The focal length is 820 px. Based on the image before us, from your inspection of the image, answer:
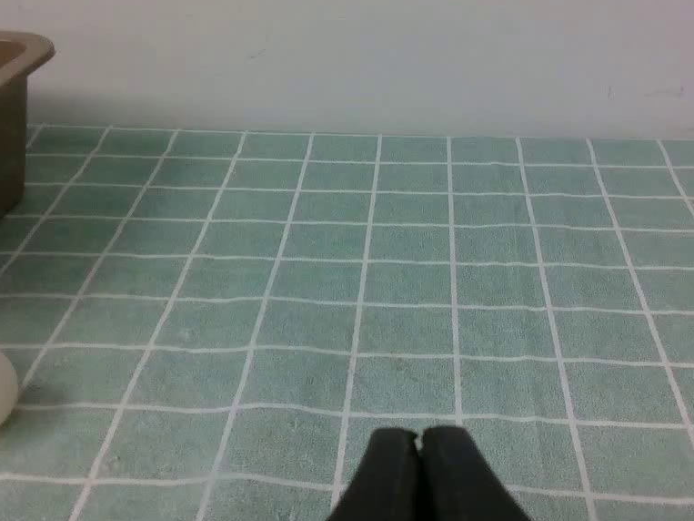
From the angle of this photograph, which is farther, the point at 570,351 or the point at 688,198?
the point at 688,198

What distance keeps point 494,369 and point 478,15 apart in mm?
268

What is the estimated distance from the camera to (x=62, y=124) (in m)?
0.623

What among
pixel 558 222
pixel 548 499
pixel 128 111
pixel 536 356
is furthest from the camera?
pixel 128 111

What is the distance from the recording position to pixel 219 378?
0.372 m

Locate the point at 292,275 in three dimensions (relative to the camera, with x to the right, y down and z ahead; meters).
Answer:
(-0.029, 0.008, 0.438)

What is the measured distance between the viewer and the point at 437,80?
56.5 cm

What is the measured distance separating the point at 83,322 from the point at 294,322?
0.104 m

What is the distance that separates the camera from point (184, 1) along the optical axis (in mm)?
556

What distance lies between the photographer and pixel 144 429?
1.143 ft

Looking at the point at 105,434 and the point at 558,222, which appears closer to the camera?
the point at 105,434

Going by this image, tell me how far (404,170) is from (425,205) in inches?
1.90

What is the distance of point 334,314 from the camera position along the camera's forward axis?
0.408 meters

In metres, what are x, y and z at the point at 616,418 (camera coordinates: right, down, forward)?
(0.114, 0.067, 0.343)

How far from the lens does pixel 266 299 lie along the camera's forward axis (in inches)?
16.60

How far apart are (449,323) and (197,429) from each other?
129 mm

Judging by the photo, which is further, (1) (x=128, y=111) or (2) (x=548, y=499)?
(1) (x=128, y=111)

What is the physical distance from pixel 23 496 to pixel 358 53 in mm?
357

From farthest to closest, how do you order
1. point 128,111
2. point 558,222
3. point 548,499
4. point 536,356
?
point 128,111 > point 558,222 > point 536,356 > point 548,499

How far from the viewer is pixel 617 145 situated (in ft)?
1.828

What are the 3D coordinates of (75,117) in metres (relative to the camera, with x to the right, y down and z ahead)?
(-0.197, -0.103, 0.616)

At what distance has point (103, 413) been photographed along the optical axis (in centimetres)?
35.8

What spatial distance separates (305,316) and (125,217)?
15.6 centimetres
